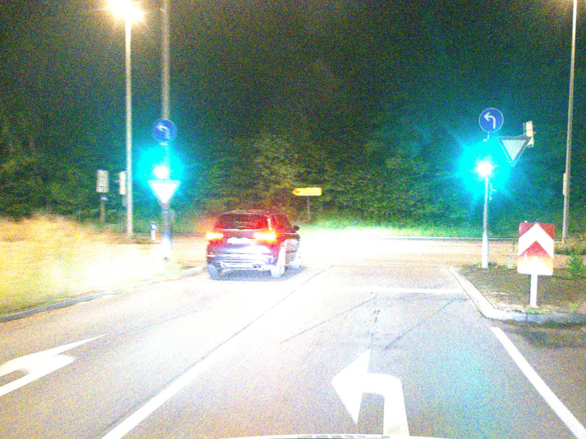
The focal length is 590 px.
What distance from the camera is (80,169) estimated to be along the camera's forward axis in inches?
1841

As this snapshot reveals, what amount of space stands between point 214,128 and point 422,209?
17.3 m

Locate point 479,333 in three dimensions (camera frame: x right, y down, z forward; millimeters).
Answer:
(2461, 1435, 7743)

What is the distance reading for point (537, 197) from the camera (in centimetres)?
4156

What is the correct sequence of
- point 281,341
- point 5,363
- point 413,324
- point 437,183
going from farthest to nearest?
point 437,183, point 413,324, point 281,341, point 5,363

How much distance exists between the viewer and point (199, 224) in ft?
144

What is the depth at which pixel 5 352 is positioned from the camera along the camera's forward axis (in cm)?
644

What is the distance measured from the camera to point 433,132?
42337 mm

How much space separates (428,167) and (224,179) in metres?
15.0

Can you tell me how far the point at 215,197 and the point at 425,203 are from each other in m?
15.6

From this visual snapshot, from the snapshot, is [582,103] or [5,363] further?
[582,103]

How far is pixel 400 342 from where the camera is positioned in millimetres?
7169

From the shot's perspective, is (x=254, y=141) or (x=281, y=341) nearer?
(x=281, y=341)

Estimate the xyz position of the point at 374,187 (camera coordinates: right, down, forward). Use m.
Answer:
(5.83, -2.15, 41.91)

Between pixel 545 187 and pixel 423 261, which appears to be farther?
pixel 545 187

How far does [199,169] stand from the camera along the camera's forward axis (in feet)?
149

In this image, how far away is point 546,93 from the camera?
128ft

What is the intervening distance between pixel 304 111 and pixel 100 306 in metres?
37.6

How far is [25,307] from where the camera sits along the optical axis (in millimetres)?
8569

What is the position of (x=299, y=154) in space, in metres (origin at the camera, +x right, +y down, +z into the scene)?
(0.45, -4.58, 43.65)

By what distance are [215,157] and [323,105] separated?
9128mm

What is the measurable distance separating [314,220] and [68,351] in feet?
118

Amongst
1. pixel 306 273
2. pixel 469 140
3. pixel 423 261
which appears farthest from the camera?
pixel 469 140
